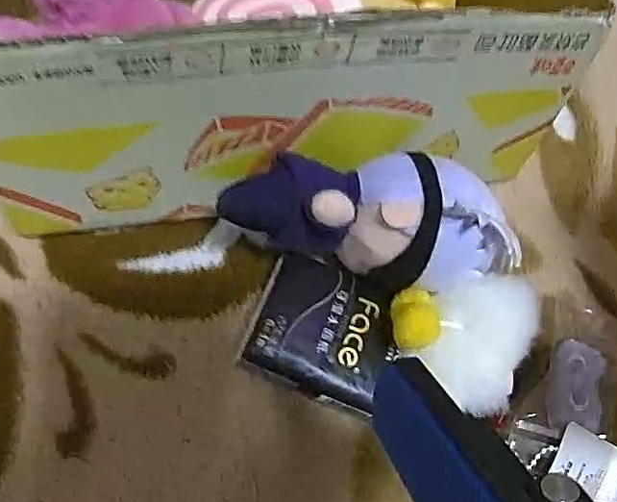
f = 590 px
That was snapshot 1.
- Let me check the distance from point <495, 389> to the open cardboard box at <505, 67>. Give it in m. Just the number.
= 0.111
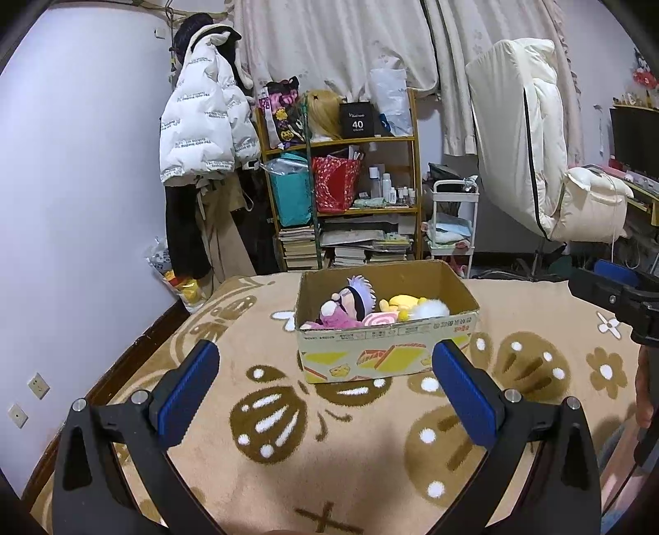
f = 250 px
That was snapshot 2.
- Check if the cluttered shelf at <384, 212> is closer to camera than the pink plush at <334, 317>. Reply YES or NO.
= NO
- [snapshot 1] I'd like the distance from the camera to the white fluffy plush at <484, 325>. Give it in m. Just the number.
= 0.198
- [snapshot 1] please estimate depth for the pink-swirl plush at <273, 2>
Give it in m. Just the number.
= 0.223
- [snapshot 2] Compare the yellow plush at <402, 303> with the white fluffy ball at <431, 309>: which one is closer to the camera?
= white fluffy ball
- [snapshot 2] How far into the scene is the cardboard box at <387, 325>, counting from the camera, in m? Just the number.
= 0.282
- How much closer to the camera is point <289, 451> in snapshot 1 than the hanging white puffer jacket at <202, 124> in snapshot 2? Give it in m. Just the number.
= 0.524
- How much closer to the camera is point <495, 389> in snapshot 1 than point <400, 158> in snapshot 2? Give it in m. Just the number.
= 1.006
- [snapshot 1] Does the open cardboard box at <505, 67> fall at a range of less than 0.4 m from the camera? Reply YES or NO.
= YES
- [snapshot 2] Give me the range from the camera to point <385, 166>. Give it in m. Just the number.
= 1.203
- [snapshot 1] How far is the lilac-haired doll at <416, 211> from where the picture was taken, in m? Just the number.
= 0.193
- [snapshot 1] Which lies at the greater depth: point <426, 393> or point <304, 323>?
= point <304, 323>
